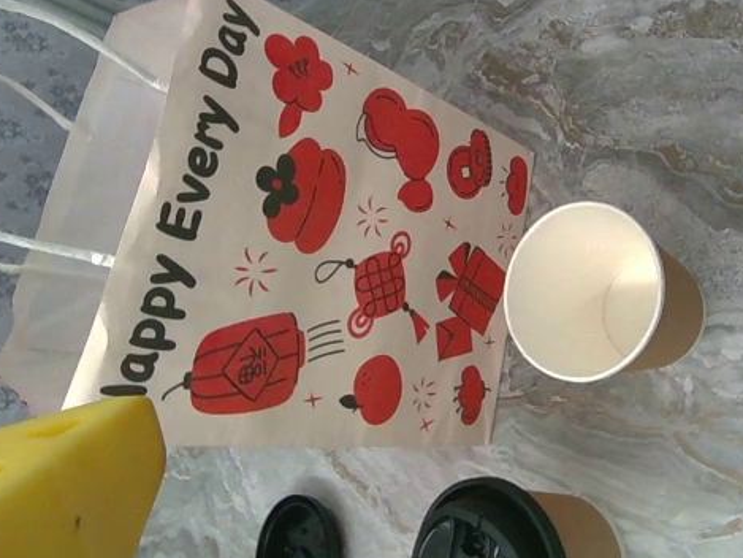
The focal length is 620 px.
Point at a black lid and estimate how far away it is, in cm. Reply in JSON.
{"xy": [483, 523], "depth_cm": 27.8}
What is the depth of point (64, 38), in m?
0.768
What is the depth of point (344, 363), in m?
0.330
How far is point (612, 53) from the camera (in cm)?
44.1
